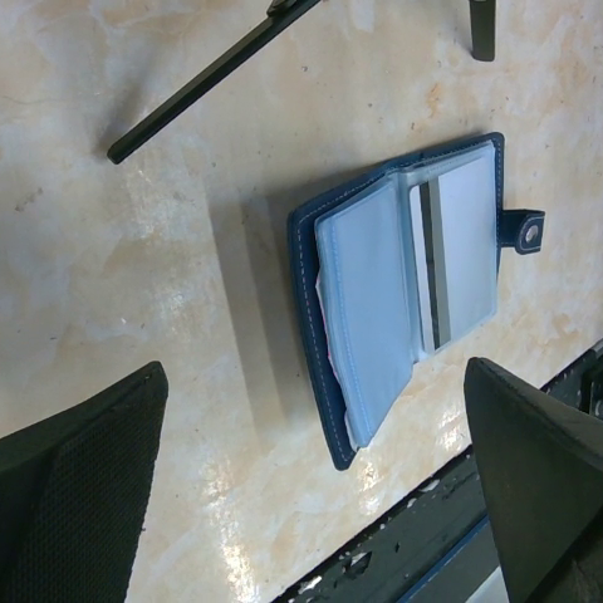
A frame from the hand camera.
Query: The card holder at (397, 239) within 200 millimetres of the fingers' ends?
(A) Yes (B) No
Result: A
